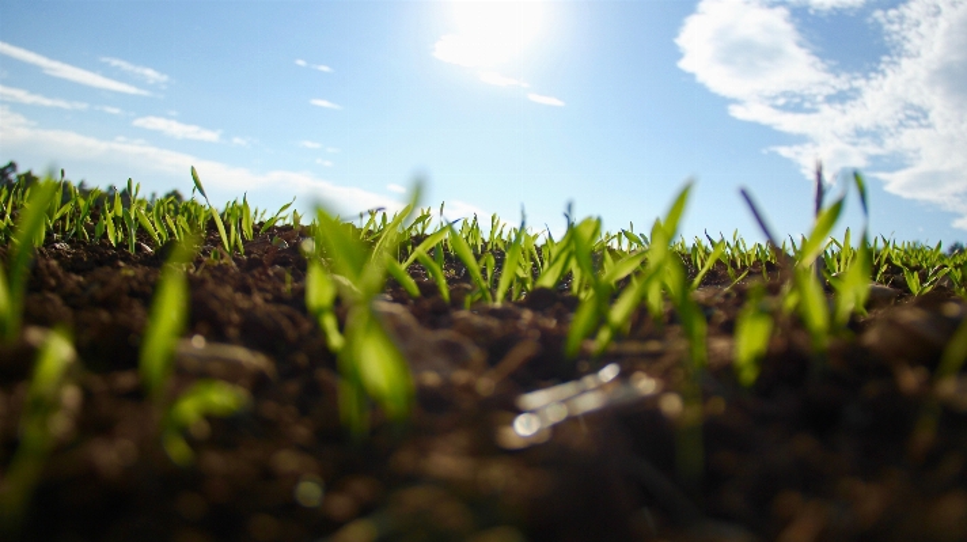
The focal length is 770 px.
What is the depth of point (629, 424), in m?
0.24
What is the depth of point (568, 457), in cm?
21.5
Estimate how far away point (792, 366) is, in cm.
27.6
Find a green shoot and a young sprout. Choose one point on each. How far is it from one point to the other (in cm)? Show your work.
Green shoot: at (165, 323), depth ~ 21.8 cm
Young sprout: at (363, 322), depth ~ 21.6 cm
Offset across the image ~ 5.6 cm
Depth offset = 21.8 - 21.6 = 0.2 cm
Distance = sqrt(offset across the image**2 + depth offset**2) = sqrt(5.6**2 + 0.2**2) = 5.6 cm
